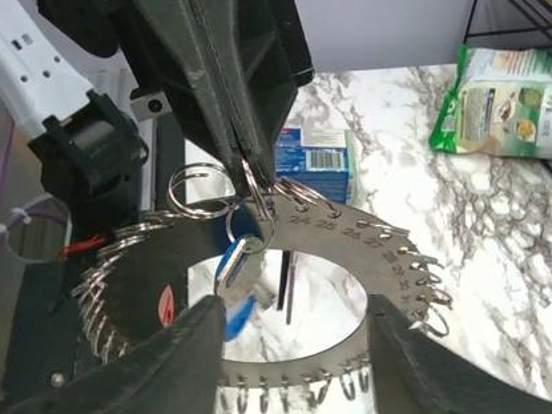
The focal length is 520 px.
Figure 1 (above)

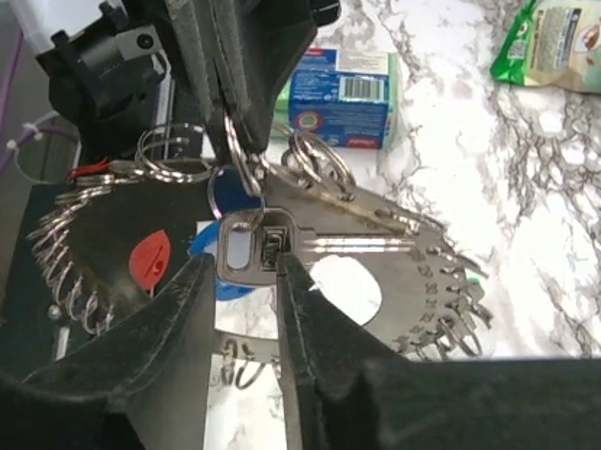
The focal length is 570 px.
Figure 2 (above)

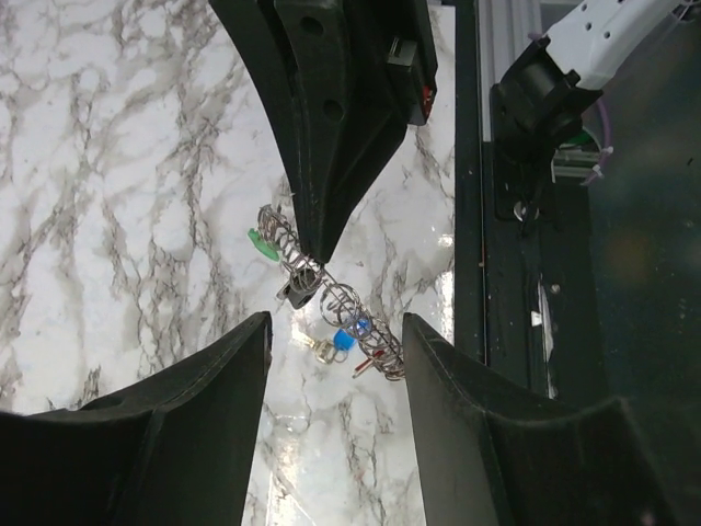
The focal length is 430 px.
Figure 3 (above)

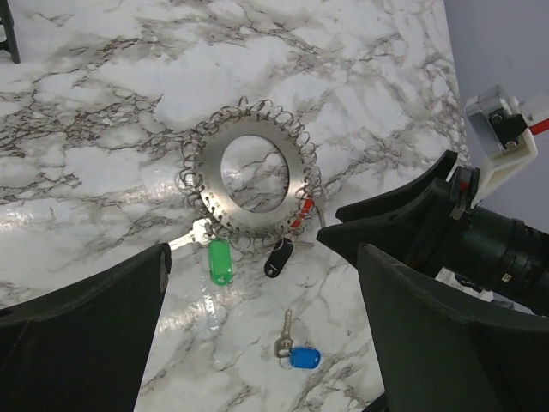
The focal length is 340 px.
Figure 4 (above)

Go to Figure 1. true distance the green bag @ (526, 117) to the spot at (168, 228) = 0.537 meters
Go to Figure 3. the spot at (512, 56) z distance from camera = 0.597 meters
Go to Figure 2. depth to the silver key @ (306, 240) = 0.159 meters
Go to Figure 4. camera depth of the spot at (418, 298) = 0.088 meters
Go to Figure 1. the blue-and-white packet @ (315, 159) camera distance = 0.554 meters
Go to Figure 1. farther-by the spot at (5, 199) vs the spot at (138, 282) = 0.429 meters
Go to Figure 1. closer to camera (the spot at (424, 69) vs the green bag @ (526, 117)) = the green bag @ (526, 117)
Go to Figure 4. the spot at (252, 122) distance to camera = 0.369 meters
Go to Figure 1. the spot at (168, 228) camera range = 0.176 meters
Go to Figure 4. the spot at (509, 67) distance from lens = 0.622 meters
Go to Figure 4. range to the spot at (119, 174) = 0.289 meters
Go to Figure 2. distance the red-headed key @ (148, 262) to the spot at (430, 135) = 0.443 meters
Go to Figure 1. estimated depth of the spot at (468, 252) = 0.548 meters
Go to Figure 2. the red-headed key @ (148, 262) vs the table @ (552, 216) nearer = the red-headed key
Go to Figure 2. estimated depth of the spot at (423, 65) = 0.623 meters
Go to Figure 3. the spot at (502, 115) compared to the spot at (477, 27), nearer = the spot at (502, 115)
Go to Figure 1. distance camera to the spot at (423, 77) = 0.764 meters
